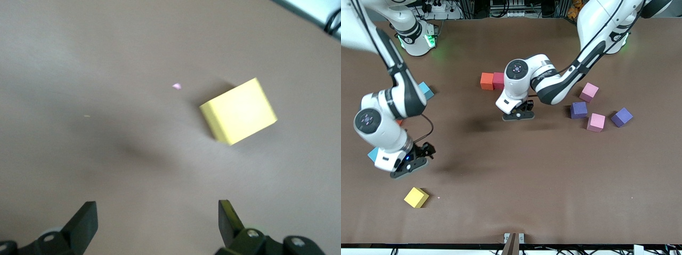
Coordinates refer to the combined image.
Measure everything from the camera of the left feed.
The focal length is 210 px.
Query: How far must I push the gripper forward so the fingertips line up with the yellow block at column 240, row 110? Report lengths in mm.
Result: 93
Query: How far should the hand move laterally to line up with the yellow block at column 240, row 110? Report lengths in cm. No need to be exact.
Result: right 9
